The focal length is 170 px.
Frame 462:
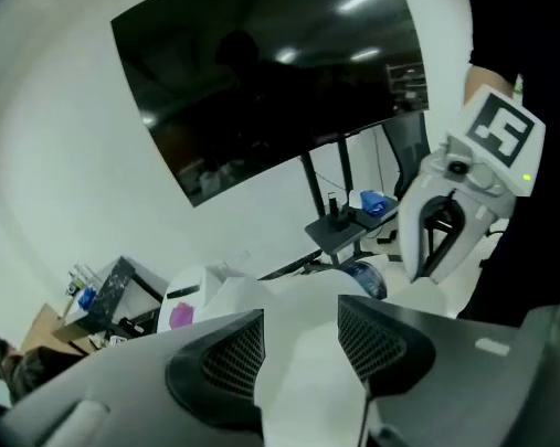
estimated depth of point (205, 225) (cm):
103.6
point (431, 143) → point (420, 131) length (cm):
24.5
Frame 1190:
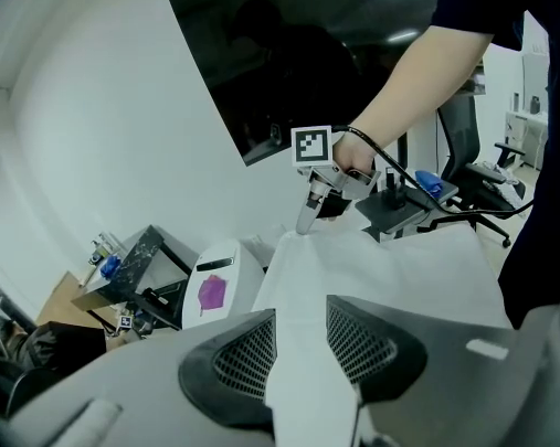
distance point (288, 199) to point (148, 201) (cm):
90.7
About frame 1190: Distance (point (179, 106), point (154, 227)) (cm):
80.0
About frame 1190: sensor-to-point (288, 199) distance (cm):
102.2
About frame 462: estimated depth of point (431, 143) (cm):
97.8
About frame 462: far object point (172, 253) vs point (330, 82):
point (172, 253)
